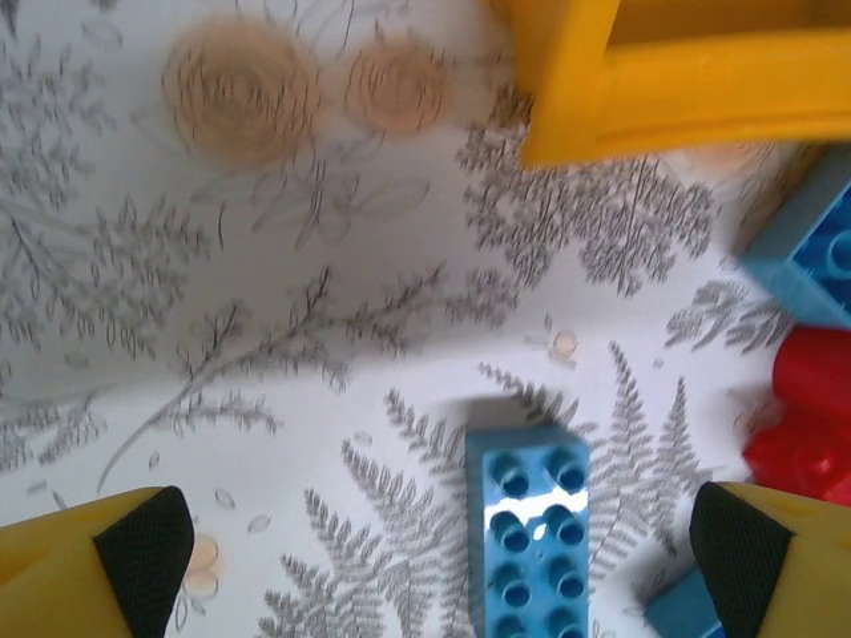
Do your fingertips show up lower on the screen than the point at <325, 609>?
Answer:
No.
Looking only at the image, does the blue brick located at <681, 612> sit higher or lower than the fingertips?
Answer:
The blue brick located at <681, 612> is lower in the image.
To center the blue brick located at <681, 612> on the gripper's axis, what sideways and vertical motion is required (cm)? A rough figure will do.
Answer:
The gripper should go 8 centimetres to the right and 9 centimetres down.
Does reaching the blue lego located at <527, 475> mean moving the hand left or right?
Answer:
That's right.
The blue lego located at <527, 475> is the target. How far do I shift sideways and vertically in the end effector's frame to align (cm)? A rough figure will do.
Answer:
To center the blue lego located at <527, 475> on the tool axis, the gripper moves 2 centimetres to the right and 3 centimetres down.
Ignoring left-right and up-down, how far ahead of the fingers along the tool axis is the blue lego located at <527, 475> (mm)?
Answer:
39 millimetres or so.
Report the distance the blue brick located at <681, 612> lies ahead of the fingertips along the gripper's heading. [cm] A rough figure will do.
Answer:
4 centimetres.
